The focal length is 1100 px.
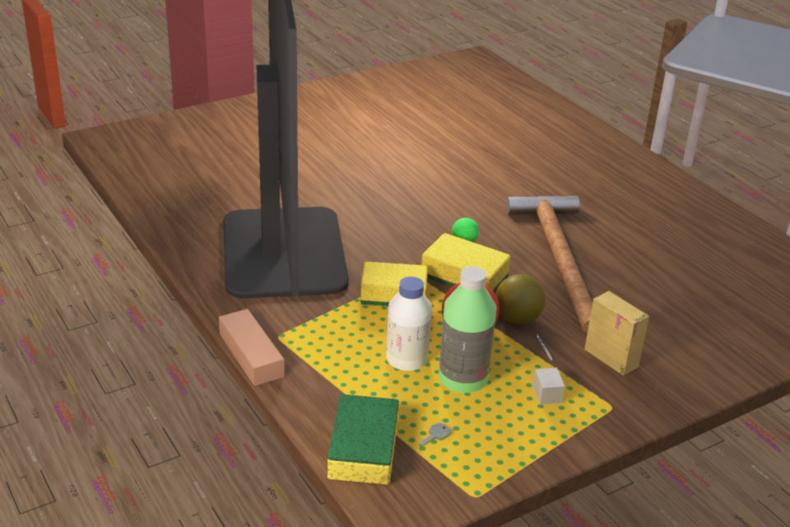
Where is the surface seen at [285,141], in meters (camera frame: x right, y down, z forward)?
(-0.131, -0.145, 1.301)

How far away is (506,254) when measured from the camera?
153.5cm

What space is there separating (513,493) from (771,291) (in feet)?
1.883

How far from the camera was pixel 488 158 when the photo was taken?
1846mm

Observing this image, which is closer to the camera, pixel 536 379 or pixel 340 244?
pixel 536 379

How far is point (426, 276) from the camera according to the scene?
4.888 ft

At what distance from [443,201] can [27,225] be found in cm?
148.4

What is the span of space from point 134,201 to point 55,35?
2.380 metres

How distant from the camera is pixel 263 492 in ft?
6.786

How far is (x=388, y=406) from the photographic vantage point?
49.70 inches

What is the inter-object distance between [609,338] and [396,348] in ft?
0.883

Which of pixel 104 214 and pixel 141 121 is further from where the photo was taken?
pixel 104 214

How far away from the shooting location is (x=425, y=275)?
4.886 feet

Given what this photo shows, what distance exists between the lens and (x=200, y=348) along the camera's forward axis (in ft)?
7.929

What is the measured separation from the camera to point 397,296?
4.392ft

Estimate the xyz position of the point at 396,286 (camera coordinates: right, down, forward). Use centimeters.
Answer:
(0.2, 3.0, 146.5)

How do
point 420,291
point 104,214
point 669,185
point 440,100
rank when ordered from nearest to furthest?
point 420,291, point 669,185, point 440,100, point 104,214
